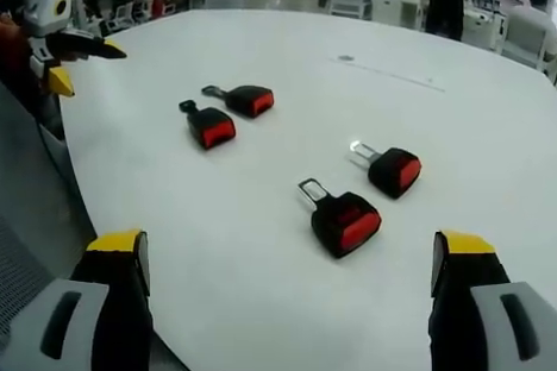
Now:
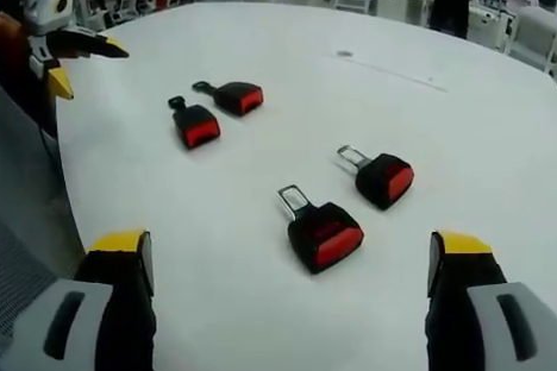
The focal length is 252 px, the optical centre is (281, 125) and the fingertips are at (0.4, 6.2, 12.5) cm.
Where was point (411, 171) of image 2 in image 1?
[418, 163]
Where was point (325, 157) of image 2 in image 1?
[337, 154]
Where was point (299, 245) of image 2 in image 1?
[322, 232]
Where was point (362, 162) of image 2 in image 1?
[373, 156]
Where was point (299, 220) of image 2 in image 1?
[320, 210]
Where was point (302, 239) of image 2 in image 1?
[325, 227]
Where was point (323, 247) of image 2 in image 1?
[347, 231]
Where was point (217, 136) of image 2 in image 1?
[233, 136]
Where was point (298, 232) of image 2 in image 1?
[321, 220]
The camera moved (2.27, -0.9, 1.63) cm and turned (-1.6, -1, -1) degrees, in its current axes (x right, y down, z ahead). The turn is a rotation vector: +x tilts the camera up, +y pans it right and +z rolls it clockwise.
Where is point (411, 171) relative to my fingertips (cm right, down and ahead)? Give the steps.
Same point in image 1: (418, 163)
Lens distortion: too large to triangulate
Depth by eye ≈ 22.7 cm
Right of the camera ≈ 13.0 cm
Down from the camera ≈ 4.7 cm
From the fingertips = (right, down, depth) − fingertips = (13.0, 4.7, 22.7) − (0.4, 6.2, 12.5) = (12.6, -1.5, 10.2) cm
Would the fingertips close on that exact spot? no
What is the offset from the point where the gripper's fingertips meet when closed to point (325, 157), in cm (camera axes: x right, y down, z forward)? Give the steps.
Same point in image 1: (337, 154)
Lens distortion: small
Without the rotation = (337, 154) rotated by (1.6, 1, 1) degrees = (341, 148)
Shift in x = 341 − 325 = 16 px
Pixels from centre = 341 − 281 = 60 px
Depth = (focal length × move right − pixels from centre × move ahead) / shift = (252 × 2.27 − 60 × 1.63) / 16 = (572.04 − 97.8) / 16 = 474.24 / 16 = 29.6 cm
Right of the camera = (x − centre x) × depth / focal length = (325 − 281) × 29.6 / 252 = 5.2 cm
Down from the camera = (y − centre y) × depth / focal length = (157 − 125) × 29.6 / 252 = 3.8 cm
From the fingertips = (right, down, depth) − fingertips = (5.2, 3.8, 29.6) − (0.4, 6.2, 12.5) = (4.8, -2.4, 17.1) cm
Would the fingertips close on that exact spot? no
